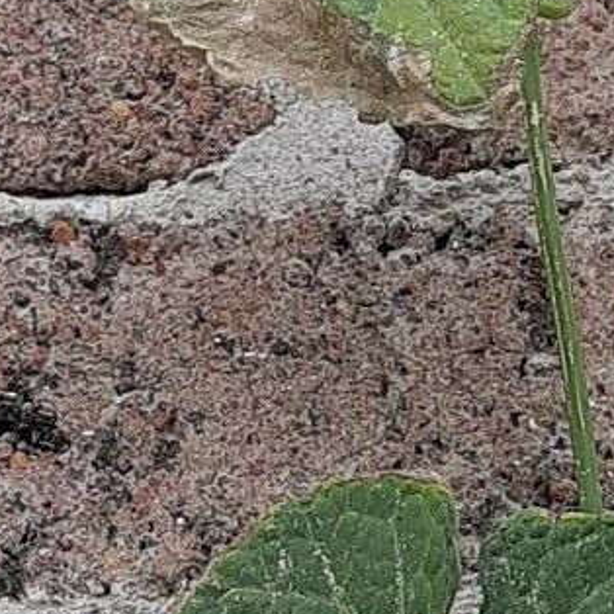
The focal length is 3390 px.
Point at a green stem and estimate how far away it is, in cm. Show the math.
Location: (558, 280)
Endpoints: (530, 38), (593, 511)
Size in the image = sqrt((593 - 530)**2 + (511 - 38)**2) = 477 px
Physical size ~ 8.7 cm
Distance = focal length * physical size / size in the image = 3390 * 8.7 / 477 = 61.8 cm
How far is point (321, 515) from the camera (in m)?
0.596
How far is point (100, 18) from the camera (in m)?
0.683
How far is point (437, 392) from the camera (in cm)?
66.2
